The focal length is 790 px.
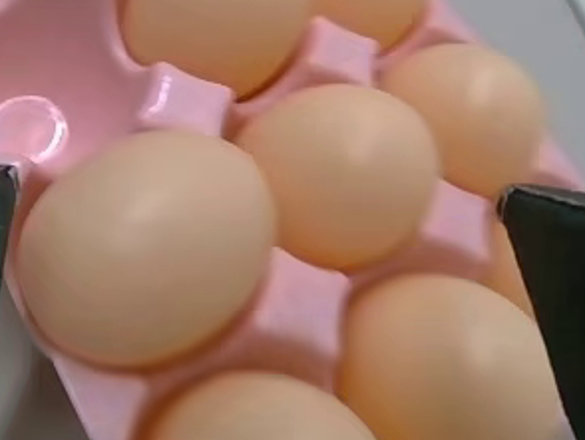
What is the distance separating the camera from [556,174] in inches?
7.97

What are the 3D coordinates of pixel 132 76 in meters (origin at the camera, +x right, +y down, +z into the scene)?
(-0.035, -0.031, 0.167)

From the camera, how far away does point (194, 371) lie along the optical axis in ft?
0.469

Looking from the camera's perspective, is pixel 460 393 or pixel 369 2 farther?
pixel 369 2

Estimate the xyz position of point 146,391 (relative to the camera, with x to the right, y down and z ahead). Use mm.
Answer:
(-25, 30, 137)

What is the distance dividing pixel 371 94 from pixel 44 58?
2.86 inches

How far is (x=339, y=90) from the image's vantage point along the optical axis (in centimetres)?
16.9

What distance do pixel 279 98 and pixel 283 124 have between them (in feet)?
0.054

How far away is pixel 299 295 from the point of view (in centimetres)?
15.3

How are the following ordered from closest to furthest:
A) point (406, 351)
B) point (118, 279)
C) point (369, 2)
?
point (118, 279), point (406, 351), point (369, 2)

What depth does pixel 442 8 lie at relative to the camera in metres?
0.215

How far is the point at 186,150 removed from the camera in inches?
5.42

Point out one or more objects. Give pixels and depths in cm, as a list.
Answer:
- egg (146, 243): 12.9 cm

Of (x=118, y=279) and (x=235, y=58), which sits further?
(x=235, y=58)

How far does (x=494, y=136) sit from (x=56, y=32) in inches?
4.07

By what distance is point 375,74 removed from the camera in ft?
0.651

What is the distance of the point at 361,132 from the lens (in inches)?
6.40
